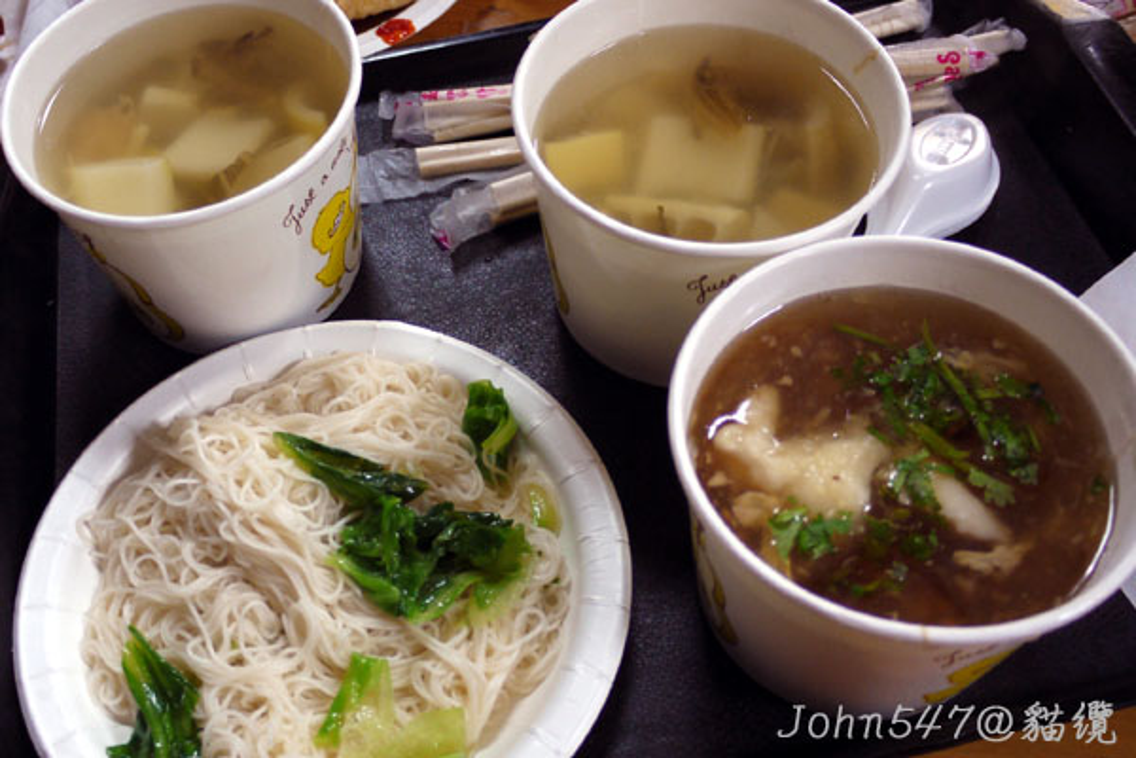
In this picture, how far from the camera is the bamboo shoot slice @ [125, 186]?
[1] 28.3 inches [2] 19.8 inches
2
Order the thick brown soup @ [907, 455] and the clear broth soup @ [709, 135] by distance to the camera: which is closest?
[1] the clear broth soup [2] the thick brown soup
2
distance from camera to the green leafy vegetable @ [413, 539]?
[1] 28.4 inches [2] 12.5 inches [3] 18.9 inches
3
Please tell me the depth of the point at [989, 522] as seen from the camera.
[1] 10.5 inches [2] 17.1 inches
2
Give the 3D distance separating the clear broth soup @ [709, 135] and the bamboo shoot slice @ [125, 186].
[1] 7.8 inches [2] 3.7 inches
1
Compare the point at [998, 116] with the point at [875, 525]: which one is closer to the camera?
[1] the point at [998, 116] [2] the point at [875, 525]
2
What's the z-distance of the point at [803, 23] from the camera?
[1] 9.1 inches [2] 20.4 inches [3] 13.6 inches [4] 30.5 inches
2
